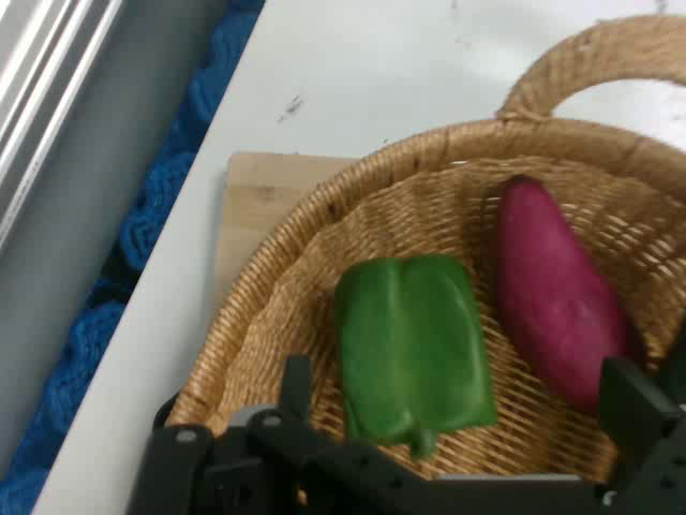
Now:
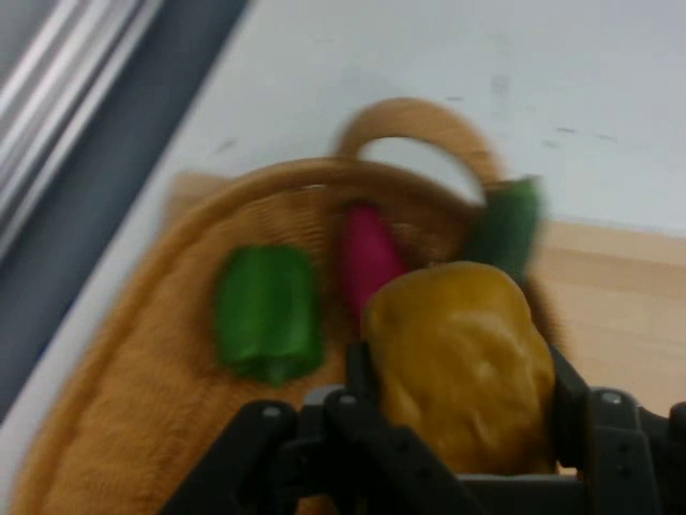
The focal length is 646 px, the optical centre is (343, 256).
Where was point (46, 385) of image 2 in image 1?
[84, 460]
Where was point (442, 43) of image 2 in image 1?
out of view
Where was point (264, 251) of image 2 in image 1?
[400, 267]
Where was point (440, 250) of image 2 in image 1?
[637, 241]
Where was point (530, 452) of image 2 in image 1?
out of view
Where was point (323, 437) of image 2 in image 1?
on the gripper
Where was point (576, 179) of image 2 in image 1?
out of view
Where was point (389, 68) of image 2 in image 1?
out of view
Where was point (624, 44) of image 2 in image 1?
out of view
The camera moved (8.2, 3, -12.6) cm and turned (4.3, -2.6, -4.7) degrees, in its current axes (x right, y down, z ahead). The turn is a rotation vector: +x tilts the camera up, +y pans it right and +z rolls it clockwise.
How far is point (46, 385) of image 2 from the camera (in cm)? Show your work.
Same point in image 1: (84, 460)
Lens distortion: small
Without the rotation = (84, 460) rotated by (-4.3, 2.6, 4.7) degrees = (93, 489)
Shift in y = 489 − 385 = 104 px
Pixels from centre = 489 − 256 = 233 px
Depth = (focal length × move down − pixels from centre × move ahead) / shift = (646 × 3 − 233 × (-12.6)) / 104 = (1938 − (-2935.8)) / 104 = 4873.8 / 104 = 46.9 cm
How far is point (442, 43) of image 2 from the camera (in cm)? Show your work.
Same point in image 1: out of view, so can't triangulate
Depth by eye ≈ 51.0 cm
